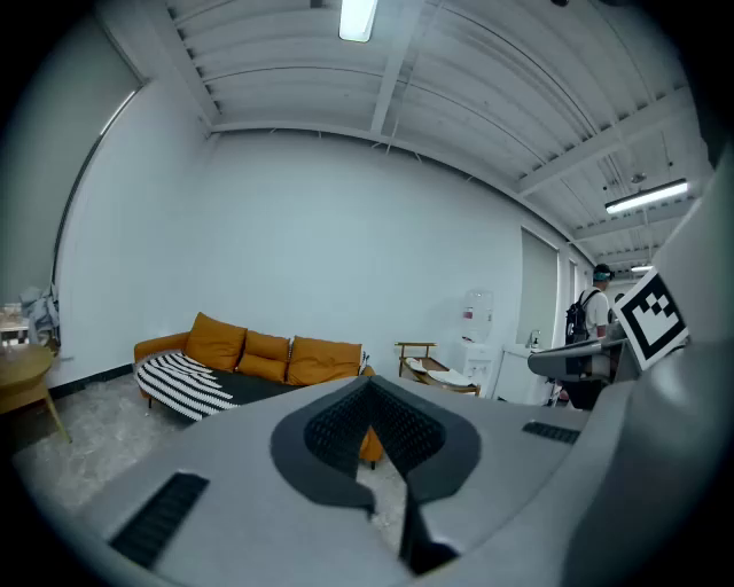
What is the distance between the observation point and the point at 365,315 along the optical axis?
145.3 cm

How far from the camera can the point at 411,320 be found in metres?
1.520

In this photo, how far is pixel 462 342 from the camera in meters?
1.397

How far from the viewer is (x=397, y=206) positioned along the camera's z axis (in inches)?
60.17

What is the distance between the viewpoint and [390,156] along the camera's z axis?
5.062 ft

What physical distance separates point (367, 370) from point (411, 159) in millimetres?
2137

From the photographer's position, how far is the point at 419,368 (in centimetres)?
106.9

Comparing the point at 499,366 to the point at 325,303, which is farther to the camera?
the point at 499,366

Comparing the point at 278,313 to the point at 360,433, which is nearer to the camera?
the point at 360,433

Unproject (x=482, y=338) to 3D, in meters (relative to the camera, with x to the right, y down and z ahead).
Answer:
(0.983, 0.392, 1.311)

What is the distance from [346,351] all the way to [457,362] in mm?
966

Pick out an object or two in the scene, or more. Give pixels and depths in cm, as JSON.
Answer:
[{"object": "sofa", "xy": [270, 359], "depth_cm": 114.9}]

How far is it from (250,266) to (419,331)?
1.577 metres

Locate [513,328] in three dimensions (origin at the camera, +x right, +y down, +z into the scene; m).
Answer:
(1.793, 0.435, 1.755)

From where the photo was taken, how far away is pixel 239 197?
126.7 centimetres

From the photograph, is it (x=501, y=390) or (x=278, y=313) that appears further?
(x=501, y=390)

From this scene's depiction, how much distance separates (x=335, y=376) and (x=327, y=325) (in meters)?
0.422

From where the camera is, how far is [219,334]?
1.069 meters
